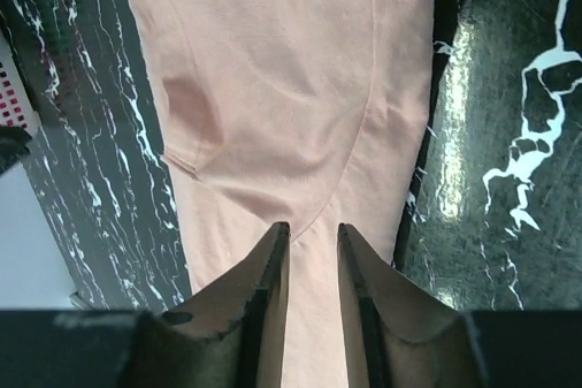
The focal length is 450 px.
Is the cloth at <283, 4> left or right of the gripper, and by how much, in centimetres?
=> 1.3 centimetres to the left
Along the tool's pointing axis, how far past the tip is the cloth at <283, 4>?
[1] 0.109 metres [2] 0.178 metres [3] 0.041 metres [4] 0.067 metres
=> 1
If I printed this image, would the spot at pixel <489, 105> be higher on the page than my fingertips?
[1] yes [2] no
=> 1
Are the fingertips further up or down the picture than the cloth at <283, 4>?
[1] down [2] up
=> 1
